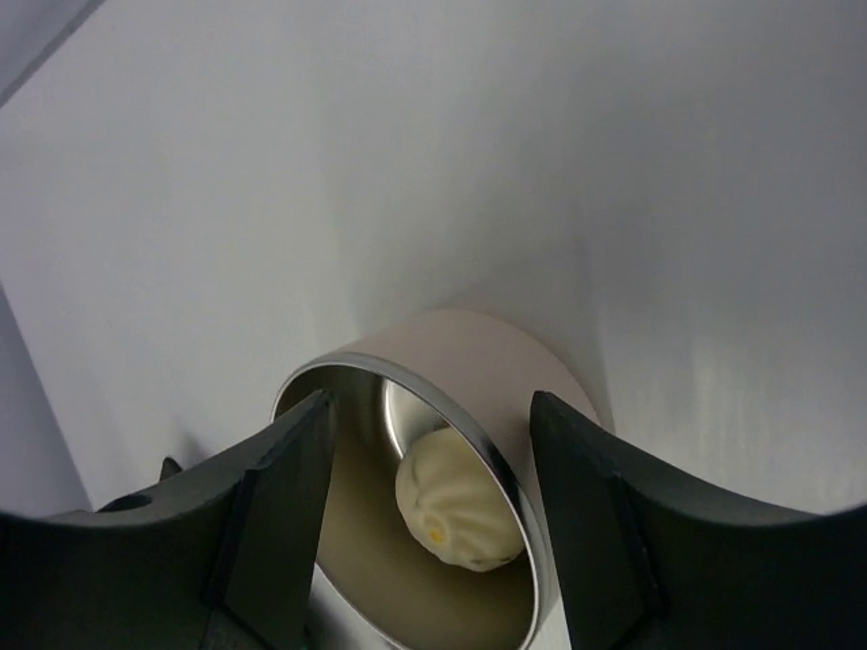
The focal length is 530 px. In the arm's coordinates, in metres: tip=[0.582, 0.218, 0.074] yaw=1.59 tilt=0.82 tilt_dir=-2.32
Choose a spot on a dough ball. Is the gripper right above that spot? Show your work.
Dough ball: pixel (455, 511)
Spot straight below the gripper: (513, 351)
Gap right in the image ≈ -0.004 m
Gap up in the image ≈ -0.051 m
Image right, in the arm's axes = (cos(yaw), sin(yaw)) = (cos(1.59), sin(1.59)) = (-0.019, 1.000)
Image up, in the arm's axes = (-sin(yaw), cos(yaw)) = (-1.000, -0.019)
Move = gap right × image right + gap up × image up = -0.004 × (-0.019, 1.000) + (-0.051) × (-1.000, -0.019) = (0.051, -0.003) m
Goal = tip + move = (0.582, 0.218) + (0.051, -0.003) = (0.633, 0.215) m
Length of the move = √(0.051² + (-0.003)²) = 0.051 m
Lined up (within 0.02 m)? 0.051 ≥ 0.02, so no
